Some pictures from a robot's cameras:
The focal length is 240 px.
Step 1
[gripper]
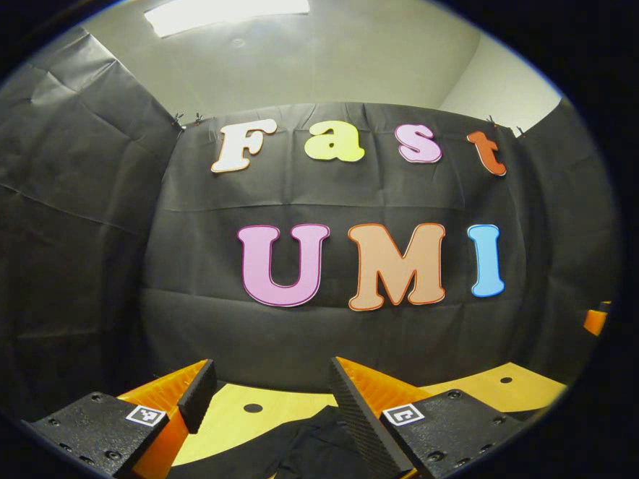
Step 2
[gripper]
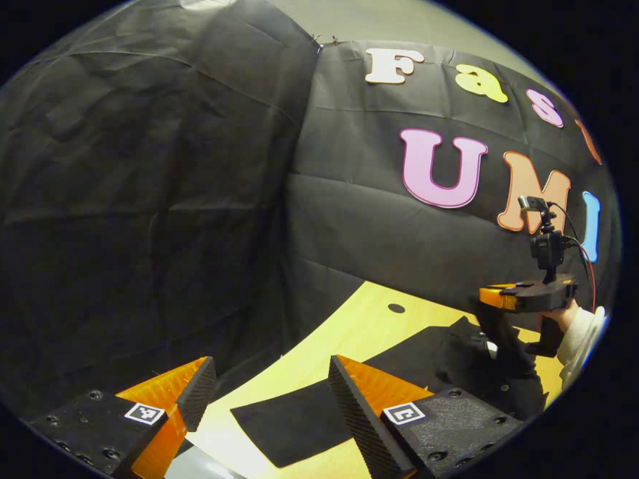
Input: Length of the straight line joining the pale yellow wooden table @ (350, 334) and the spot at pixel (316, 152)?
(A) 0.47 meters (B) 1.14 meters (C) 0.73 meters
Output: C
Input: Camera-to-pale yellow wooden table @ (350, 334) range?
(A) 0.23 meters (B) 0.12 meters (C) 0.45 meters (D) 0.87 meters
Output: C
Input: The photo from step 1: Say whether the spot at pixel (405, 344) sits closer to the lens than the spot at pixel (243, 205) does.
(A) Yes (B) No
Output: A
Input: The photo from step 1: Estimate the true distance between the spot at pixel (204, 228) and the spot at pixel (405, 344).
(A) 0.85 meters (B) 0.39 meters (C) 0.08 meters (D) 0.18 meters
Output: A
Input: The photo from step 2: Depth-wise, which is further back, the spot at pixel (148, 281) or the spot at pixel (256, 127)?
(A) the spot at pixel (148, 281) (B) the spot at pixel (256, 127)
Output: B
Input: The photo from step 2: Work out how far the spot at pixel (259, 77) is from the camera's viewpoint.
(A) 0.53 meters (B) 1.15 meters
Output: A
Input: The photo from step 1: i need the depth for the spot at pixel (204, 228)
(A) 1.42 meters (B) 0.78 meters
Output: B
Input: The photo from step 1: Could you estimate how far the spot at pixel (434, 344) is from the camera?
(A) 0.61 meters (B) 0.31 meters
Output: A
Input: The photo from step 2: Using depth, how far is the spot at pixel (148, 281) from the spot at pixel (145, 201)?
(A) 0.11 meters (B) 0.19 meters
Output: B
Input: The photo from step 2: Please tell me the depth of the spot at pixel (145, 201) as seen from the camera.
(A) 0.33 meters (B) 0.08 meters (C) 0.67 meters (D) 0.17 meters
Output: A
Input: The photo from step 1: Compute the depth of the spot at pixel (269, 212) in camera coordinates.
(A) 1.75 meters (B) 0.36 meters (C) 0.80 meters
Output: C
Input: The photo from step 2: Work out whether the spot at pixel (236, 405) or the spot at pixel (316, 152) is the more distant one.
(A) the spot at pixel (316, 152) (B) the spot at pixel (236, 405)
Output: A
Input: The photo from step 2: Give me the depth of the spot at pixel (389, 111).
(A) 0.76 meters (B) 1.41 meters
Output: A
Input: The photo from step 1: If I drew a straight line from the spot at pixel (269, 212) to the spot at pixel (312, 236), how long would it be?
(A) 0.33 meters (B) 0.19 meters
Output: B
